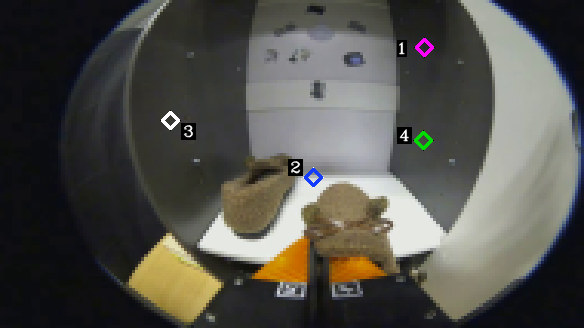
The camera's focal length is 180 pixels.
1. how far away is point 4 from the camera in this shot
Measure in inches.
9.4 inches
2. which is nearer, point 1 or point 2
point 1
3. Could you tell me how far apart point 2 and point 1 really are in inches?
14.7 inches
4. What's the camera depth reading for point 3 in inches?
6.5 inches
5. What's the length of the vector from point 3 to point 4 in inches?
14.3 inches
